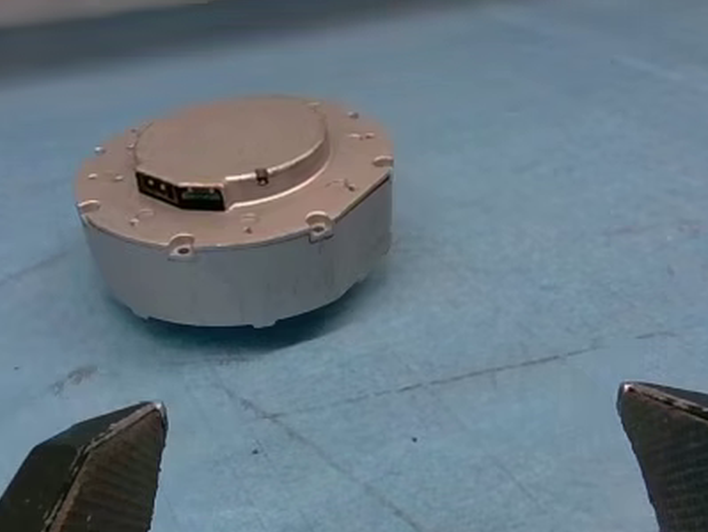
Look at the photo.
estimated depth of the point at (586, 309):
22 cm
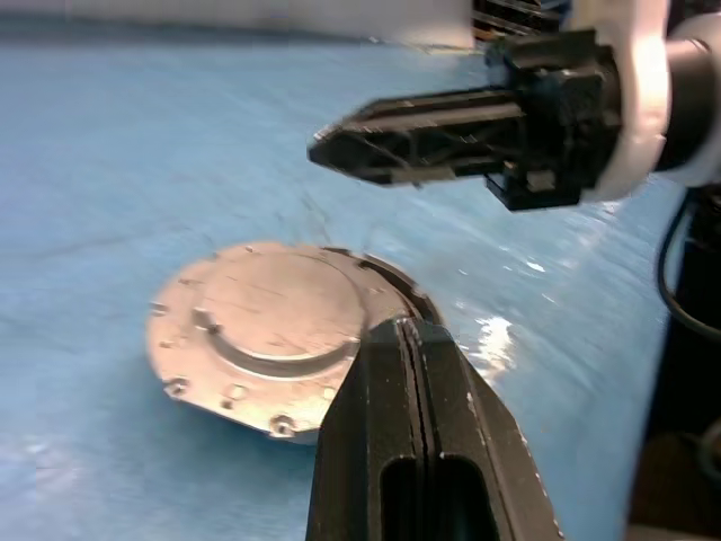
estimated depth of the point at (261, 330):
14 cm
